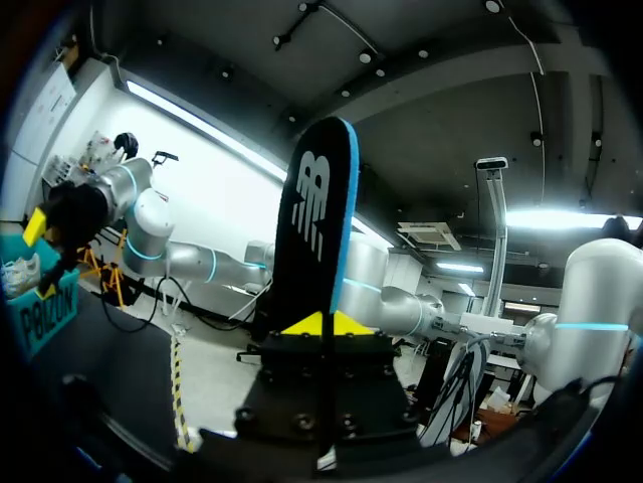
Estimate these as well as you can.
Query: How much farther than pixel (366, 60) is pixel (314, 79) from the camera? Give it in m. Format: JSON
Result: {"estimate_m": 0.50}
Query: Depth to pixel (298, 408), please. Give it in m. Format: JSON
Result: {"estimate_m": 0.05}
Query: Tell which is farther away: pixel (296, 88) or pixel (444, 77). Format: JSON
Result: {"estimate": "pixel (296, 88)"}
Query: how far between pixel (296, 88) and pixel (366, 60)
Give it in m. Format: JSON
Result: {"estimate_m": 1.05}
